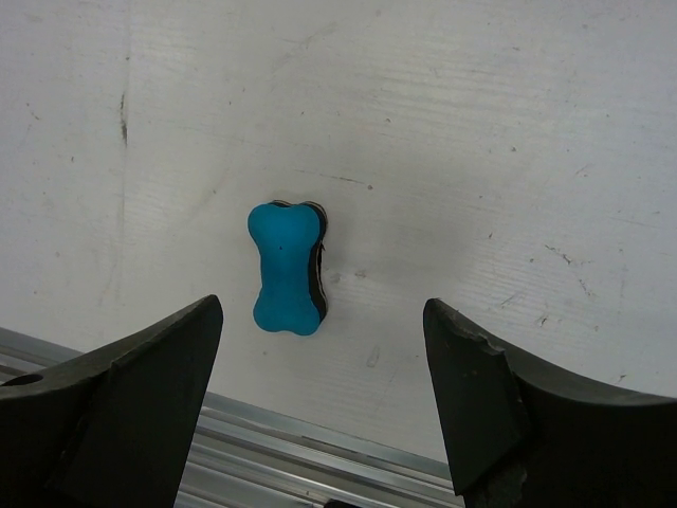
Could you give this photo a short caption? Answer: Blue bone-shaped object between open gripper jaws
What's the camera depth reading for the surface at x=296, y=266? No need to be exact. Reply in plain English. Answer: Estimated at 22 centimetres.
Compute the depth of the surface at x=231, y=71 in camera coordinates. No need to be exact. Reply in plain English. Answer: 22 centimetres or so.
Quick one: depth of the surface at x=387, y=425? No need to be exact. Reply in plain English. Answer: Roughly 26 centimetres from the viewpoint.
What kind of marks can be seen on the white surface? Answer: Small dark scuffs and specks
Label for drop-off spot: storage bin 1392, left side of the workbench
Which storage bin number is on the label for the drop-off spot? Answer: The label says storage bin 1392.
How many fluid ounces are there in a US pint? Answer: There are 16 US fluid ounces in a US pint.
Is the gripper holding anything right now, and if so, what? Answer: Nothing, it's open and empty
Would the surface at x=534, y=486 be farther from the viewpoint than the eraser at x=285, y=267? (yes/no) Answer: No.
